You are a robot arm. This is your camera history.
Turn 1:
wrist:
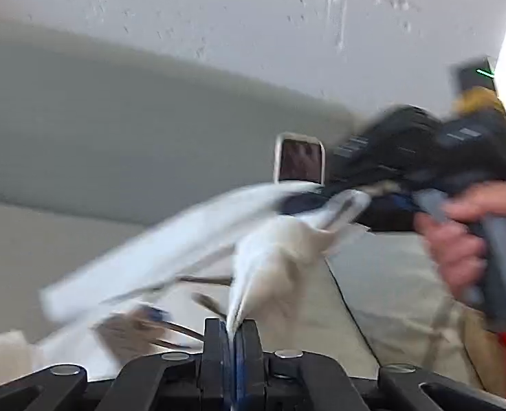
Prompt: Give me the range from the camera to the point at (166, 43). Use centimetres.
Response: Maybe 86.8 centimetres.

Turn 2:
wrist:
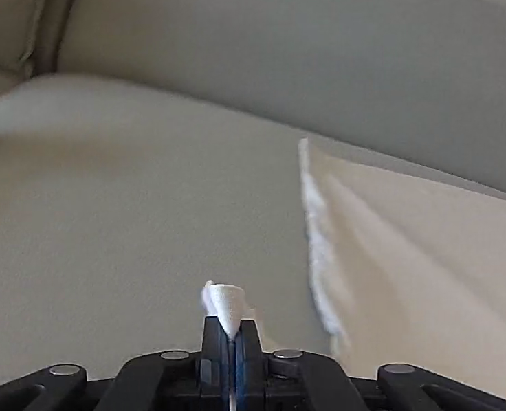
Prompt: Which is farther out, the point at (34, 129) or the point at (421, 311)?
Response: The point at (34, 129), by depth.

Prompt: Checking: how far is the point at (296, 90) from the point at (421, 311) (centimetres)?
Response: Around 35.8 centimetres, point to point.

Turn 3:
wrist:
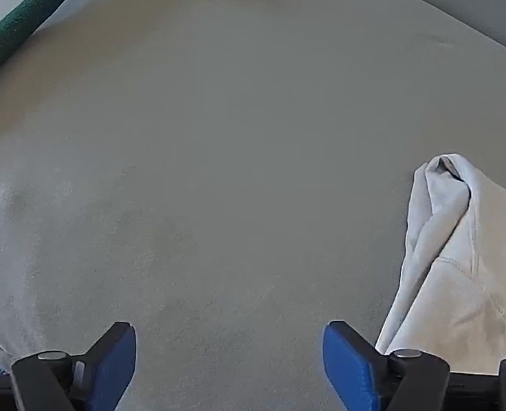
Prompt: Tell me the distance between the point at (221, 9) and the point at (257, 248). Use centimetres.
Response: 27.9 centimetres or so.

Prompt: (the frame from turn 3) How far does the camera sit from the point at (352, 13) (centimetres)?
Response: 52.0 centimetres.

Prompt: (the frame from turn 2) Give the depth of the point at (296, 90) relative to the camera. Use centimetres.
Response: Looks like 64.7 centimetres.

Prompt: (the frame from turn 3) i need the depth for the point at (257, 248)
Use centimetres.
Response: Somewhere near 27.6 centimetres.

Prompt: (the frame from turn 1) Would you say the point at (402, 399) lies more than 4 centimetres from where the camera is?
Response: Yes.

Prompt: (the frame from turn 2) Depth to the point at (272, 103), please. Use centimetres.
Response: 65.4 centimetres from the camera.

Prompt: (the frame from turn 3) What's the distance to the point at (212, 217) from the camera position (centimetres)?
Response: It's 28.2 centimetres away.

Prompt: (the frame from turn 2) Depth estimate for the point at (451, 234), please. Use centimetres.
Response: It's roughly 48.8 centimetres from the lens.

